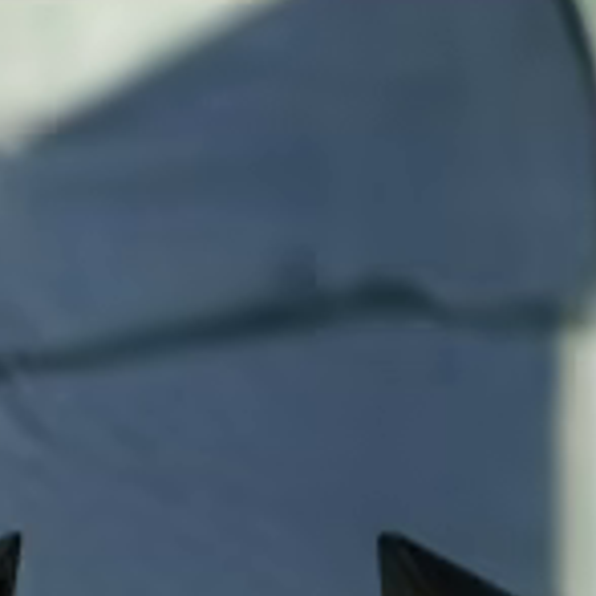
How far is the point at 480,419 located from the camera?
0.310 m

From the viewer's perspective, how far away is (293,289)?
0.354 metres

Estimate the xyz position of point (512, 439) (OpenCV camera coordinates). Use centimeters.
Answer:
(6.8, 4.5, 30.3)

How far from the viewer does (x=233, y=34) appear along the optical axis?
0.364 metres

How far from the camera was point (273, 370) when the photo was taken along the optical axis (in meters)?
0.363

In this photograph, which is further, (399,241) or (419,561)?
(399,241)

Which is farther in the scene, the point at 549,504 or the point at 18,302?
the point at 18,302

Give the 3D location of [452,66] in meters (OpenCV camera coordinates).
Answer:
(0.048, -0.072, 0.308)

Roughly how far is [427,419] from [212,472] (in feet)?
0.351

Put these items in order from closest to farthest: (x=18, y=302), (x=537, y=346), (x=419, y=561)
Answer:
(x=419, y=561) → (x=537, y=346) → (x=18, y=302)

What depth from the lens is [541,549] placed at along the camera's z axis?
0.299 metres

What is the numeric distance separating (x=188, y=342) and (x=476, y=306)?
132 mm

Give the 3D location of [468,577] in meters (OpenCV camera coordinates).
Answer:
(0.031, 0.051, 0.170)

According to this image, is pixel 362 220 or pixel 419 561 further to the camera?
pixel 362 220

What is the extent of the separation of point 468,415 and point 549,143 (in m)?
0.089

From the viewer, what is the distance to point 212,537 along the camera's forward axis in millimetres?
388

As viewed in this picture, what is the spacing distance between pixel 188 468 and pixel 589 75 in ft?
0.713

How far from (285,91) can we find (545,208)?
109mm

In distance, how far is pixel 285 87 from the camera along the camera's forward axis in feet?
1.145

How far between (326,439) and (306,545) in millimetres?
45

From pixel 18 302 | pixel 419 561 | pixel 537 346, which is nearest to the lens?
pixel 419 561

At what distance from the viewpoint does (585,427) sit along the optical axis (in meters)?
0.287

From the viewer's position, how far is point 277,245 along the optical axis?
1.169 ft
